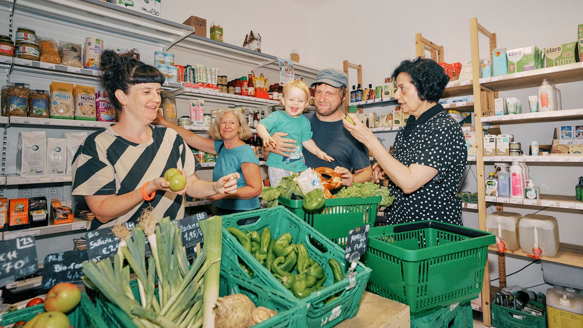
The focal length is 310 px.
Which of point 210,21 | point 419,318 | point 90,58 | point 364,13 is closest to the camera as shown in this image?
point 419,318

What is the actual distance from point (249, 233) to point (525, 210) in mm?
3887

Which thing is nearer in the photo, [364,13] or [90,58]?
[90,58]

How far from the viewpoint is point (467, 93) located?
164 inches

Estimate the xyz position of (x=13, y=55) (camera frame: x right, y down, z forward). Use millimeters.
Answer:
(-2160, -842, 2420)

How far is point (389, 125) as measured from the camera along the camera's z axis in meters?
4.45

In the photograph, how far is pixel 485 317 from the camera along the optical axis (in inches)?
134

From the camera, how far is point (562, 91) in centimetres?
348

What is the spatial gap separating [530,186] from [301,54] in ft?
13.9

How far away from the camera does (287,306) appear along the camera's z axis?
0.82 meters

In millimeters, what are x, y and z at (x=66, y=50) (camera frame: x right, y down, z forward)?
(-1938, -981, 2684)

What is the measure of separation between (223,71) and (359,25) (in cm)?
264

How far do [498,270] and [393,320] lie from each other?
3748mm

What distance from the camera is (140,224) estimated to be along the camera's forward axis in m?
0.99

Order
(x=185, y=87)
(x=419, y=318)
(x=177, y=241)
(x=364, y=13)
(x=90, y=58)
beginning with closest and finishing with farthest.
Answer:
(x=177, y=241)
(x=419, y=318)
(x=90, y=58)
(x=185, y=87)
(x=364, y=13)

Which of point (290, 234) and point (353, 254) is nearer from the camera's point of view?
point (353, 254)

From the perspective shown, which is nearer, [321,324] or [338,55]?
[321,324]

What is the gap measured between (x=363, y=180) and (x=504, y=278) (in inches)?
110

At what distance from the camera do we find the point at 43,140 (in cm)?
260

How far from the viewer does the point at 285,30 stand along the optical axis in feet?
18.5

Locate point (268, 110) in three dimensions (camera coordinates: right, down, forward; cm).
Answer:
(-33, -77, 446)

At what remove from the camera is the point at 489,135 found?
11.4 feet

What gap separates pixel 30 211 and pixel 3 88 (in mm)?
1019
